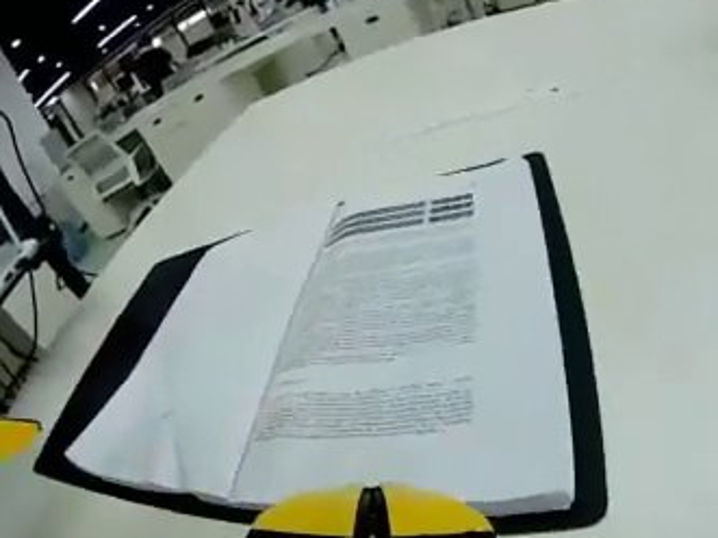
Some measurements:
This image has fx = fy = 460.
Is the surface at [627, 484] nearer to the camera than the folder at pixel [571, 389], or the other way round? The surface at [627, 484]
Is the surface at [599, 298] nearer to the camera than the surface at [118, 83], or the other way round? The surface at [599, 298]
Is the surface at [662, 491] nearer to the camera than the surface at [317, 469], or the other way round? The surface at [662, 491]
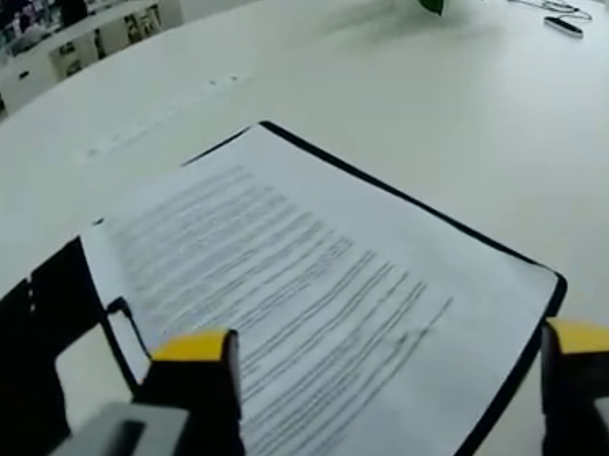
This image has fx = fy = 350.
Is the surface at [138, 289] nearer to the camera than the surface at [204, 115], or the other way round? The surface at [138, 289]
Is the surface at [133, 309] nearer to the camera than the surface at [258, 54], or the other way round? The surface at [133, 309]
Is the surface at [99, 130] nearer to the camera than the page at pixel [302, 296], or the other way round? The page at pixel [302, 296]
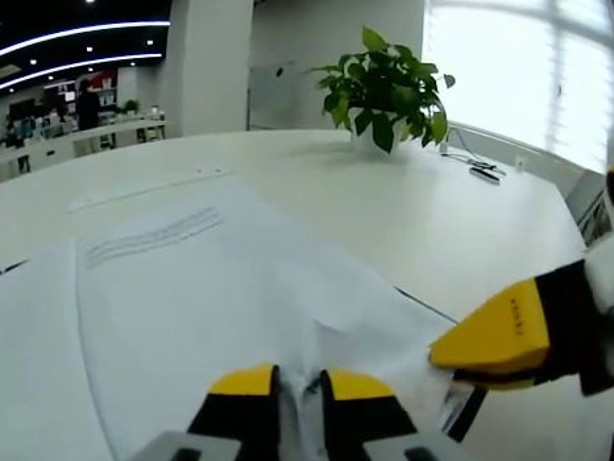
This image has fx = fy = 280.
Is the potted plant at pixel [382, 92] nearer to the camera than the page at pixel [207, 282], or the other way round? The page
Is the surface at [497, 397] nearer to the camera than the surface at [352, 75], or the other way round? The surface at [497, 397]
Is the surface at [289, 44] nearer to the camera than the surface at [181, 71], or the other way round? The surface at [181, 71]
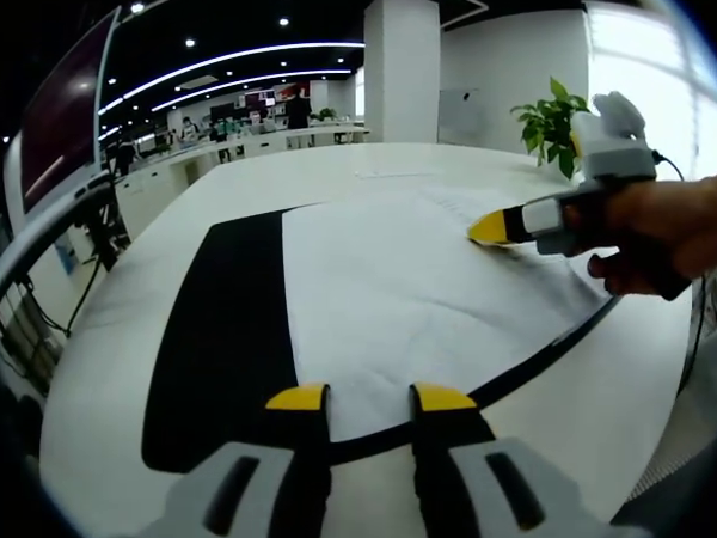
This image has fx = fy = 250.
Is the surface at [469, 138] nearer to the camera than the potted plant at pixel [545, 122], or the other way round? The potted plant at pixel [545, 122]
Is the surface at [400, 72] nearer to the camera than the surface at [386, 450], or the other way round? The surface at [386, 450]
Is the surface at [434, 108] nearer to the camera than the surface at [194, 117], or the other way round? The surface at [434, 108]
